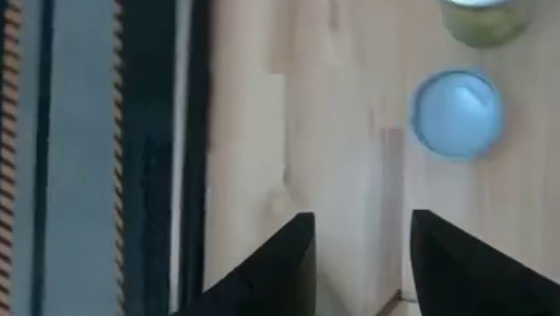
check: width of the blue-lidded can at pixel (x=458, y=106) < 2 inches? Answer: no
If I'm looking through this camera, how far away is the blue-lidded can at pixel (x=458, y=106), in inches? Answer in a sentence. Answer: The distance between the lens and the blue-lidded can at pixel (x=458, y=106) is 12.6 inches.
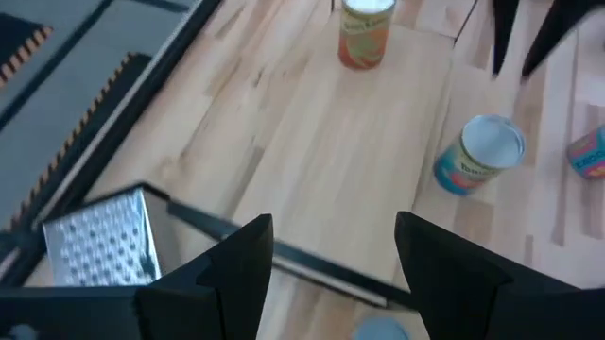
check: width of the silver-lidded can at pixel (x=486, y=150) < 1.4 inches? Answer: no
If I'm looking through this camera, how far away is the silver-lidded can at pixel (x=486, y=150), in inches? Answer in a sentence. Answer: The distance between the lens and the silver-lidded can at pixel (x=486, y=150) is 13.0 inches.
